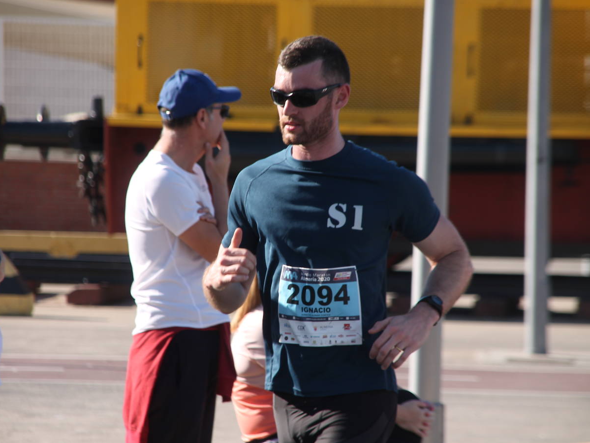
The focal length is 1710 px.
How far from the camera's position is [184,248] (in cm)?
695

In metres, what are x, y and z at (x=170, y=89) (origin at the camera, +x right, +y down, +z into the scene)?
(-0.54, -0.57, 7.33)

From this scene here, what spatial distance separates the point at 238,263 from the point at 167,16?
1626cm

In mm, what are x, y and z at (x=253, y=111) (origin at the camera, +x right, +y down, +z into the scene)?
(-520, -1380, 21451)

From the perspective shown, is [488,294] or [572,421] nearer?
[572,421]

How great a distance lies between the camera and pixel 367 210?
17.5 feet

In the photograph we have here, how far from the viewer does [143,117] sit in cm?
2118

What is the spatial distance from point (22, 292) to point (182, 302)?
1380 centimetres

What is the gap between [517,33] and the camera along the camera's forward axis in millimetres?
21061

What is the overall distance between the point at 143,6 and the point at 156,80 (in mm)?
920

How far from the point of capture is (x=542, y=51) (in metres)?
16.6

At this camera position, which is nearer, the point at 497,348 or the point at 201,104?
the point at 201,104

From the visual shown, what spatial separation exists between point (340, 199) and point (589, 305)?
56.7ft

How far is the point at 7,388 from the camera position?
1343cm

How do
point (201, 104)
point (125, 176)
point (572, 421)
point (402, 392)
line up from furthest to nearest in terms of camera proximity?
point (125, 176)
point (572, 421)
point (201, 104)
point (402, 392)

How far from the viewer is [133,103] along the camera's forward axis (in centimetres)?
2126

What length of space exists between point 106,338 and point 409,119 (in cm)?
524

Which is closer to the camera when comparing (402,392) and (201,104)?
(402,392)

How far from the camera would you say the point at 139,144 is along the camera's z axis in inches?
837

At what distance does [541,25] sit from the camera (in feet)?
54.3

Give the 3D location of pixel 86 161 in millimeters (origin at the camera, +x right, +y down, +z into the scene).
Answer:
(-2624, -757, 21487)

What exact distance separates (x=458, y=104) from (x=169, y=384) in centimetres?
1476

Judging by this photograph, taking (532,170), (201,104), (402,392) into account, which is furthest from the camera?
(532,170)
